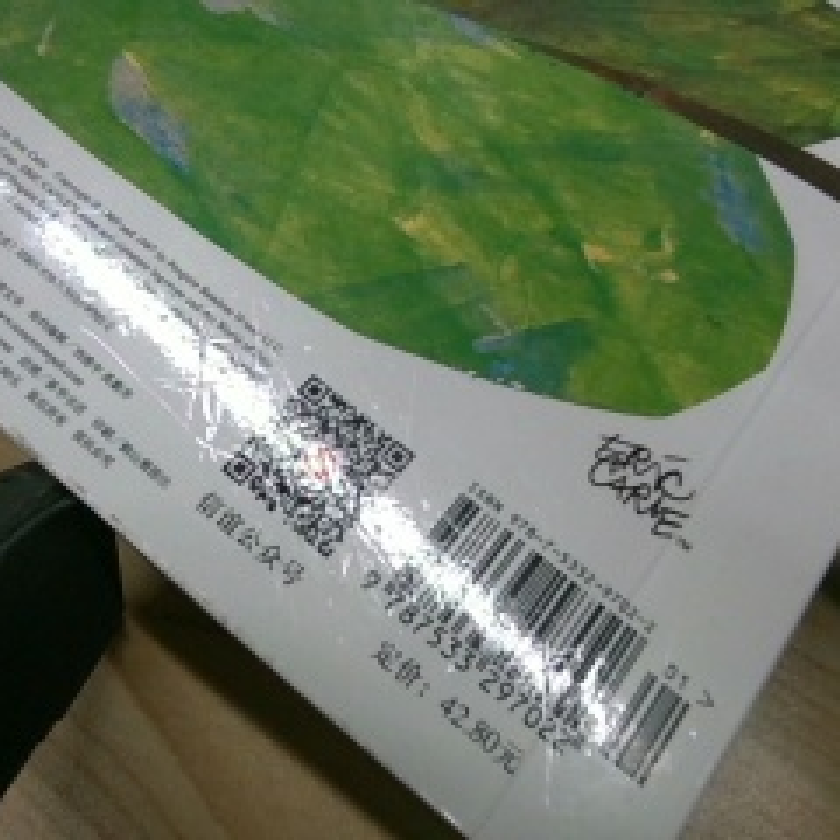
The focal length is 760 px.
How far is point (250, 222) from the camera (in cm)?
9.7
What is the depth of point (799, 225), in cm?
10.0
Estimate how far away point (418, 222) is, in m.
0.098
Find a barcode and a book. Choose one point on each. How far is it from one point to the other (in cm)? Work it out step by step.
Barcode: pixel (582, 645), depth ≈ 7.9 cm
Book: pixel (453, 295), depth ≈ 9.4 cm
Offset in the image plane ≈ 4.1 cm
Depth offset = 9.4 - 7.9 = 1.5 cm
Straight-line distance = √(offset in the image plane² + depth offset²) = √(4.1² + 1.5²) = 4.4 cm
